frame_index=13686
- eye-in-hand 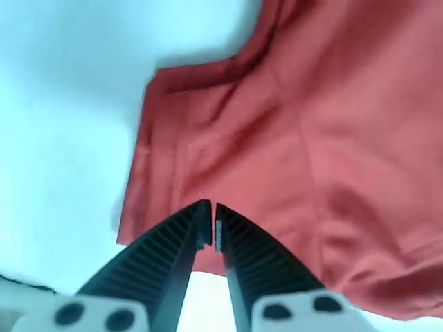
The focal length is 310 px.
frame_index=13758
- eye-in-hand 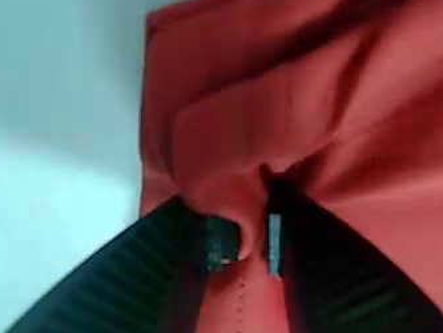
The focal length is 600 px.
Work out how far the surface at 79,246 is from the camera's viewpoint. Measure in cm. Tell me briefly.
Looking through the camera, the surface at 79,246 is about 12.4 cm away.
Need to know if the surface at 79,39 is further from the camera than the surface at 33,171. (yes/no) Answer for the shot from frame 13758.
no
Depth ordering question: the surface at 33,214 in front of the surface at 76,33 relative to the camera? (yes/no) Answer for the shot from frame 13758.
no
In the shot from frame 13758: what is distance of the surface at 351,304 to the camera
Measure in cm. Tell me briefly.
The surface at 351,304 is at a depth of 9.3 cm.
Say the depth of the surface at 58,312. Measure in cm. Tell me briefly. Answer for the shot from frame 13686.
Relative to the camera, the surface at 58,312 sits at a depth of 7.1 cm.
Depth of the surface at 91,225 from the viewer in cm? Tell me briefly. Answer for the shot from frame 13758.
The camera sees the surface at 91,225 at a depth of 12.0 cm.
